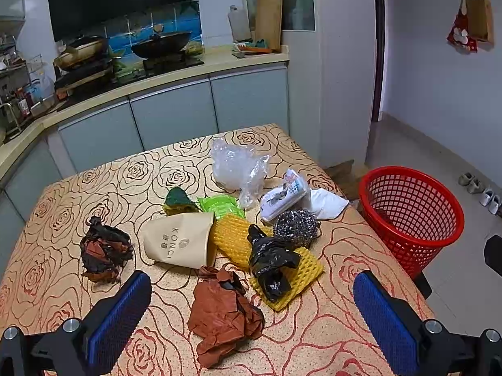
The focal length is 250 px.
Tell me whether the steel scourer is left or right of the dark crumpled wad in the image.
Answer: right
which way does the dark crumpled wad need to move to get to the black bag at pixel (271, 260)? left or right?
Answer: right
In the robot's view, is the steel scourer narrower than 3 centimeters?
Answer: nope
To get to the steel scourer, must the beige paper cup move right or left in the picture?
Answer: right
